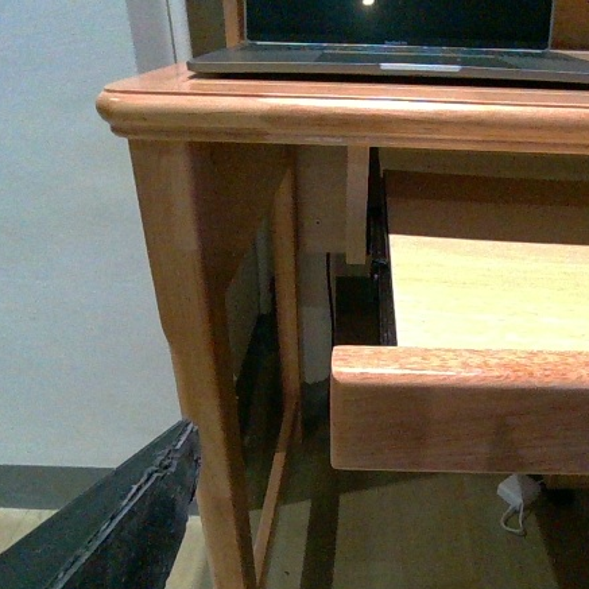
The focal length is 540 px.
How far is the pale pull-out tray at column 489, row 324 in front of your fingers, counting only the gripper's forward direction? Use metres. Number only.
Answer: 0.140
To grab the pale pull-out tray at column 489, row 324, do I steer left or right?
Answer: right
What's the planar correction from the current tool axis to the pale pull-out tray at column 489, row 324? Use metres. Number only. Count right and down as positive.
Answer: [0.049, 0.053]
